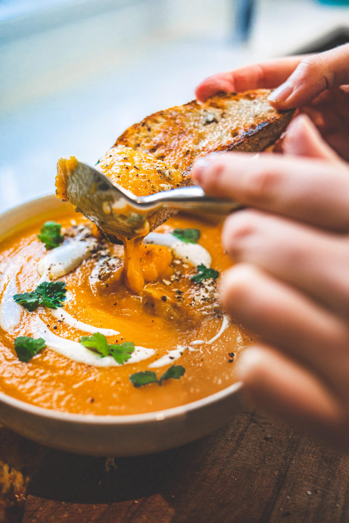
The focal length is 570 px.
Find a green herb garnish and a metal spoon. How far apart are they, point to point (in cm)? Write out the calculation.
Green herb garnish: at (153, 376), depth: about 29.6 cm
Metal spoon: at (128, 205), depth: about 28.3 cm
Gap across the image: about 8.8 cm
Depth gap = 29.6 - 28.3 = 1.3 cm
Distance = sqrt(gap across the image^2 + depth gap^2) = sqrt(8.8^2 + 1.3^2) = 8.9 cm
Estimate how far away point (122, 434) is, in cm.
25.5
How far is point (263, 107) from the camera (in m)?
0.404
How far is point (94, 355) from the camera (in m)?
0.309
